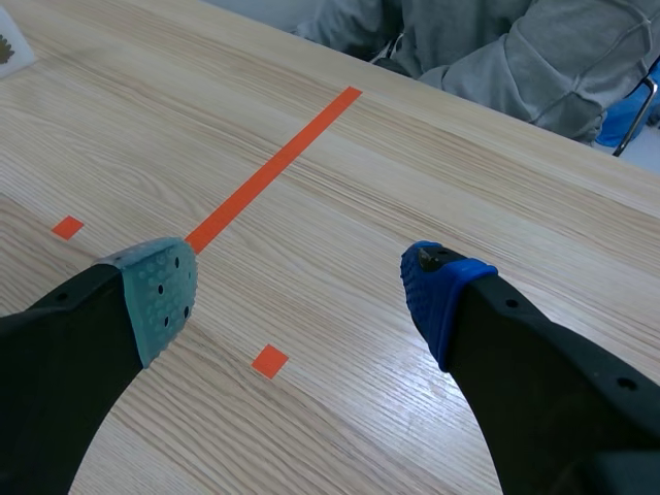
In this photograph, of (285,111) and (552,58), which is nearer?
(285,111)

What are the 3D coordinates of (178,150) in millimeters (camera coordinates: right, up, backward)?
(-163, 99, -415)

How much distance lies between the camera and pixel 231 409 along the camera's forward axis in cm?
27.2

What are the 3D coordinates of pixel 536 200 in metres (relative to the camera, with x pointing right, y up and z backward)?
(0.203, 0.046, -0.406)

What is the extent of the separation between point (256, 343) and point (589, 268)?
0.979 feet

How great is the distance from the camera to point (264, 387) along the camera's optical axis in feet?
0.926

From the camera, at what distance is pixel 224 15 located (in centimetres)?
58.2

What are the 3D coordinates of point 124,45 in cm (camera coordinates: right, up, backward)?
(-27.9, 26.3, -52.3)

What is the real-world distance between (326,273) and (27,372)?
273mm

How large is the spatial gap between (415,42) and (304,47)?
9.13 inches

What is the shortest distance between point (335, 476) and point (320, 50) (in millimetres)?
503

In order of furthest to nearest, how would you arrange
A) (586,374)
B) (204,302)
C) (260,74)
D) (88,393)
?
1. (260,74)
2. (204,302)
3. (88,393)
4. (586,374)

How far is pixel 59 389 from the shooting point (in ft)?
0.258

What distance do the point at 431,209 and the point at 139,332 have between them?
1.061 ft

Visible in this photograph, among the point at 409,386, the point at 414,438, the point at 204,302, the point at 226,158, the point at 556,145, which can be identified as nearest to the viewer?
the point at 414,438

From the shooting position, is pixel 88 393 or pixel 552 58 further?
pixel 552 58

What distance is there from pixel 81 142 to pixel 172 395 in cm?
29.3

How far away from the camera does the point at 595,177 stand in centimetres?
43.1

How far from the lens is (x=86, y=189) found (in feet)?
1.235

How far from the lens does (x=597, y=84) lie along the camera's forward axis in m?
0.513

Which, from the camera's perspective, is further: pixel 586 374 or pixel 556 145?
pixel 556 145

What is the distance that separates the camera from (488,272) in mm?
101

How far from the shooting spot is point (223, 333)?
30.3 cm
